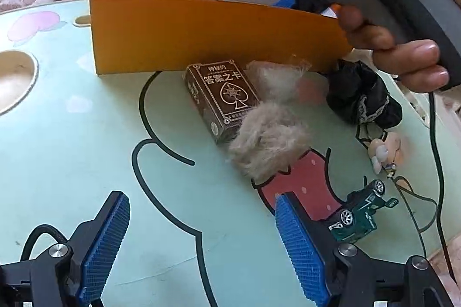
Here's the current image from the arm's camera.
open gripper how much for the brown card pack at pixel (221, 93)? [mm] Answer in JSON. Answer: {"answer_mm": 42}
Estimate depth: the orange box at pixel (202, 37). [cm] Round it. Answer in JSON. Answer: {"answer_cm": 19}
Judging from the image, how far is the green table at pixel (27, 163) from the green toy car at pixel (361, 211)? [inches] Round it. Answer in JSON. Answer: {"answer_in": 8}
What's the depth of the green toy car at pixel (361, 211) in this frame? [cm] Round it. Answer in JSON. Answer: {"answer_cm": 13}
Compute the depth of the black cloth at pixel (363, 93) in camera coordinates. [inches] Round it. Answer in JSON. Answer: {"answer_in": 8}
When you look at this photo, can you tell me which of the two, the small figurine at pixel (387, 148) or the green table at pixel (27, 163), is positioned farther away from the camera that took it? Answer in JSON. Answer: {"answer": "small figurine"}
